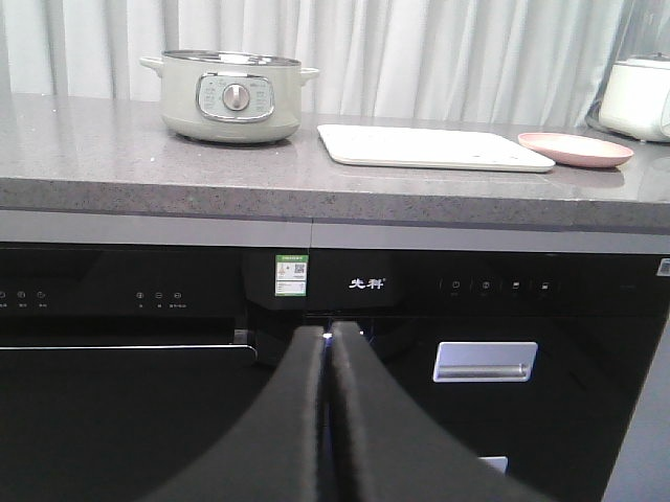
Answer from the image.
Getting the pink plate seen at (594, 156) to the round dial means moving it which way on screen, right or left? left
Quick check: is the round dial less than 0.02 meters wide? no
